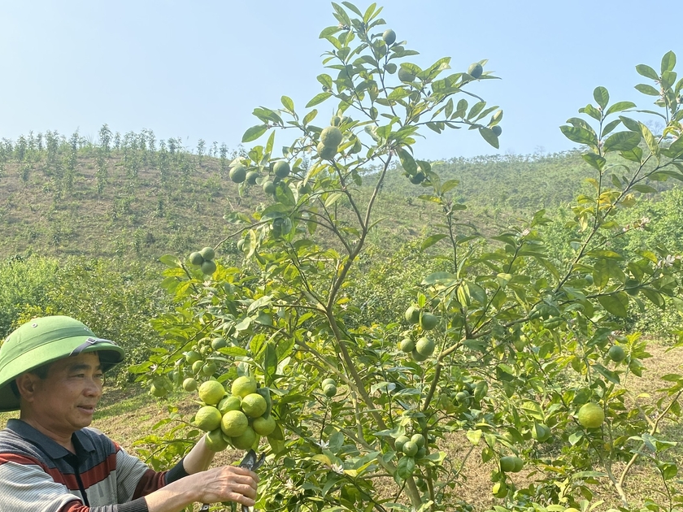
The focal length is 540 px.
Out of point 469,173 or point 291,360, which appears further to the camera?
point 469,173

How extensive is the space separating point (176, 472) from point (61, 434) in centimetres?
32

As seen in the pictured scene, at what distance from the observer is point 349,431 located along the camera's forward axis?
5.33ft

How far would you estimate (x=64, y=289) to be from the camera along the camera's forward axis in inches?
504

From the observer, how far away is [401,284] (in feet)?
31.5

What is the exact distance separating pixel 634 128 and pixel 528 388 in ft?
3.14

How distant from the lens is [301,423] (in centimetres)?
176

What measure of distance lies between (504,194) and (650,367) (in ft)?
90.0

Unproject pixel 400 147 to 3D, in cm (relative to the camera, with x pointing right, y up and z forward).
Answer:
(15, 28, 137)

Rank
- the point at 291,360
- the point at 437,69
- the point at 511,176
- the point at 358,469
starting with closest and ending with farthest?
the point at 358,469 < the point at 437,69 < the point at 291,360 < the point at 511,176

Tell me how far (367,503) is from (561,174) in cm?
5546

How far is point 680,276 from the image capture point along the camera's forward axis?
1348 millimetres

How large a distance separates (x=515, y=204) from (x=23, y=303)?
37405mm

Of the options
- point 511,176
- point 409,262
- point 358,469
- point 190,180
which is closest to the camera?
point 358,469

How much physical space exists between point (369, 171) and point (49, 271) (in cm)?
2322

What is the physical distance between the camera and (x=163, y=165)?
140 feet

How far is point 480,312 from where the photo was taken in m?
1.52

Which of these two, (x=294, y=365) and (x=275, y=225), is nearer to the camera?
(x=275, y=225)

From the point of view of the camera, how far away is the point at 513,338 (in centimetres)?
149

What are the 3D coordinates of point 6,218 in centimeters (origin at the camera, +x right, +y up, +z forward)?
(-1967, 223, 3278)

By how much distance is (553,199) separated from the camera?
44.0m

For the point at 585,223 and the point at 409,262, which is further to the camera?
the point at 409,262

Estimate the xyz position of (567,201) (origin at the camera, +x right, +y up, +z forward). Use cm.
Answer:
(1743, 422, 4049)
